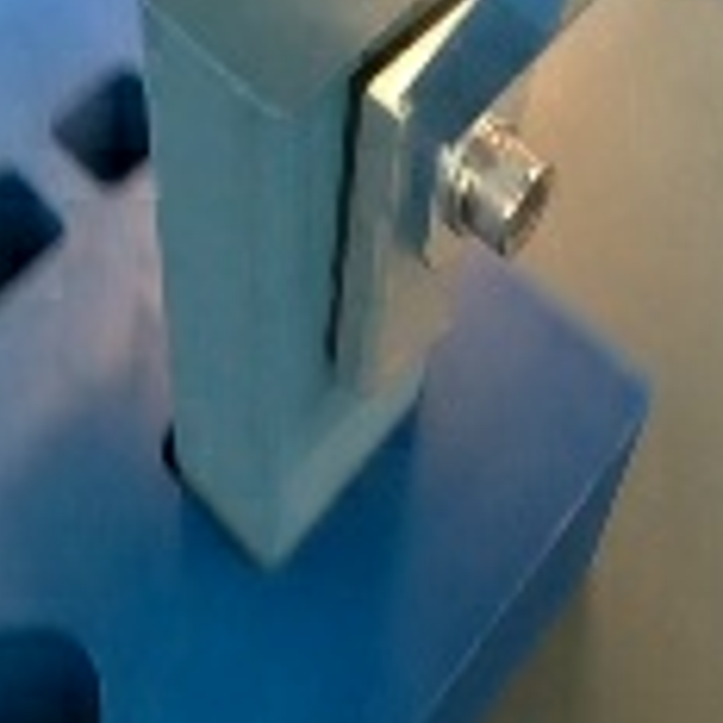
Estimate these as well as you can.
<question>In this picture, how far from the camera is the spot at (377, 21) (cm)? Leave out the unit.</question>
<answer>11.3</answer>
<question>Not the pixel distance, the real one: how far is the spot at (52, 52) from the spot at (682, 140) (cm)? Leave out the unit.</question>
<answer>17.1</answer>
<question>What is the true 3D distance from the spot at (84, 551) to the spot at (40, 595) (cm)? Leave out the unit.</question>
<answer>0.9</answer>
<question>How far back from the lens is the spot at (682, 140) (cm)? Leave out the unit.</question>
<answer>28.5</answer>
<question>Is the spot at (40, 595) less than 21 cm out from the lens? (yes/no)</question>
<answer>yes</answer>
